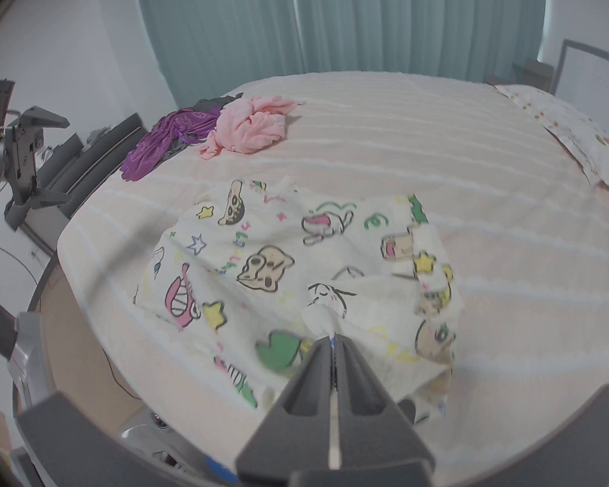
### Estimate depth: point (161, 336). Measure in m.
The depth is 0.185 meters.

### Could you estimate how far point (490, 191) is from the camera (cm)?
20.4 centimeters or so.

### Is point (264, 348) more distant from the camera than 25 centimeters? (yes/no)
No.

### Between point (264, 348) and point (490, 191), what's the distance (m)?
That's roughly 0.335 meters.

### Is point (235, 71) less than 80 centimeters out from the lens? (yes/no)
No.

